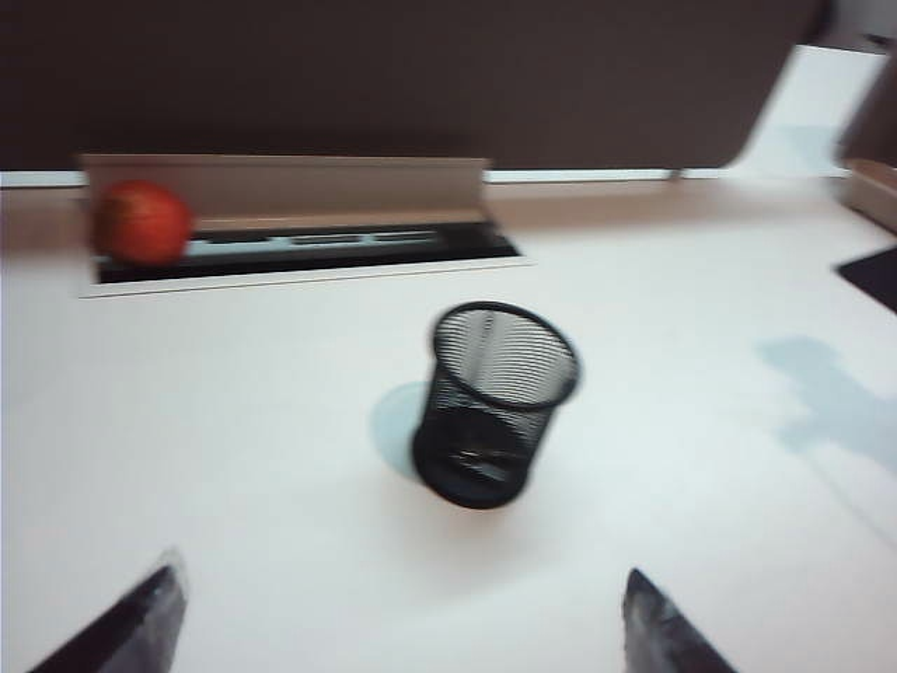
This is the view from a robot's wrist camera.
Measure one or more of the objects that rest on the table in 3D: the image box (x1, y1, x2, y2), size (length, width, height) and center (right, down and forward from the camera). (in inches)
1. black mesh pen holder: [413, 301, 579, 509]; [3.3, 3.3, 3.8]; [1.0, 1.8, 15.6] in

